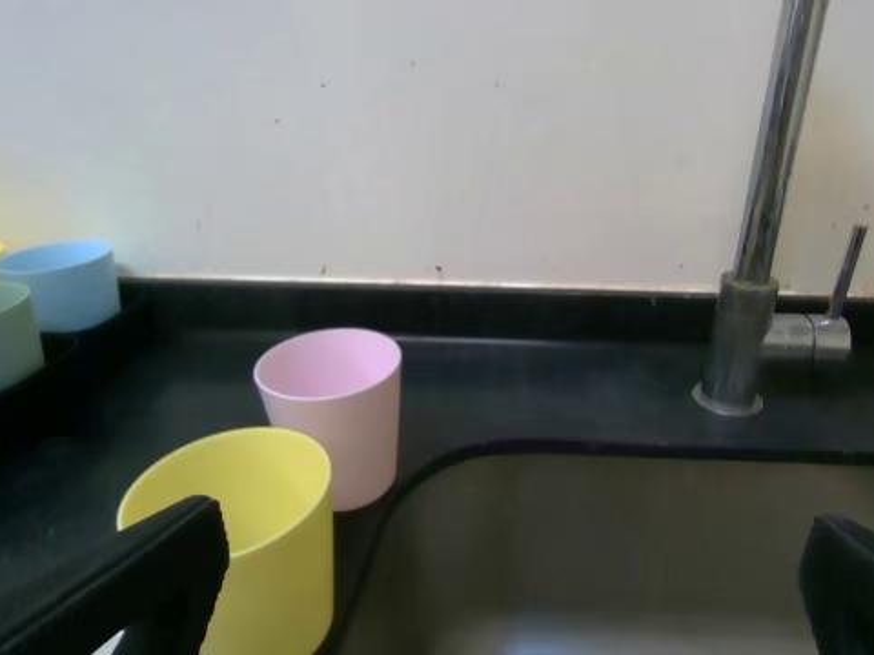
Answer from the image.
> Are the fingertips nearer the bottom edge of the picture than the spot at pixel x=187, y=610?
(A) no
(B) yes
A
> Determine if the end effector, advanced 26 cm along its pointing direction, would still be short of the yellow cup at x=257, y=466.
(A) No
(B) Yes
A
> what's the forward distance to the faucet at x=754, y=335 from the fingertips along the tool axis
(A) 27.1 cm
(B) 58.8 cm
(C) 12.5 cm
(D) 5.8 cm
A
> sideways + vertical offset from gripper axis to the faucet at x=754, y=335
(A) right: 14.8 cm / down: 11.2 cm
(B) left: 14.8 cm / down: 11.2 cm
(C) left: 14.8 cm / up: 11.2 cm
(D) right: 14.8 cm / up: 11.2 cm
A
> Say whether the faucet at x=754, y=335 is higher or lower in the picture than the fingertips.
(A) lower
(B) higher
B
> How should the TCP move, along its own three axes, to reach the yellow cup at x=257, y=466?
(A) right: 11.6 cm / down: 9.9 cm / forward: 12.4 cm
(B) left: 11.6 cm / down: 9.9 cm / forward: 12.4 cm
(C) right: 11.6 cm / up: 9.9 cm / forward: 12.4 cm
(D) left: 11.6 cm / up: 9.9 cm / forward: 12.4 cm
B
